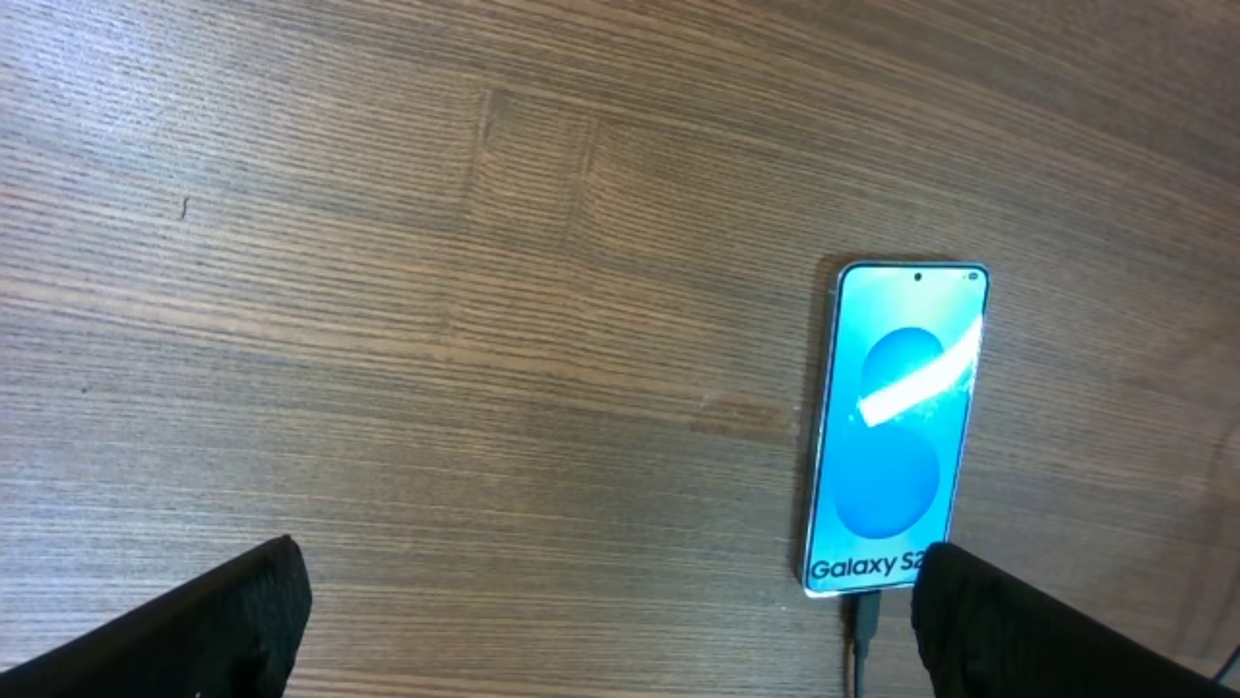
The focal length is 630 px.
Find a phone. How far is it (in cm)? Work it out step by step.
Location: (911, 303)
Edge pixels: (867, 590), (916, 262)
Size in the image = sqrt((916 - 867)**2 + (590 - 262)**2) = 332 px
Physical size ~ 14.5 cm
Depth = focal length * physical size / size in the image = 630 * 14.5 / 332 = 27.5 cm
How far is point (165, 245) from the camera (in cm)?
19.5
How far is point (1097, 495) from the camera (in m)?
0.31
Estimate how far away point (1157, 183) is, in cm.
27.6
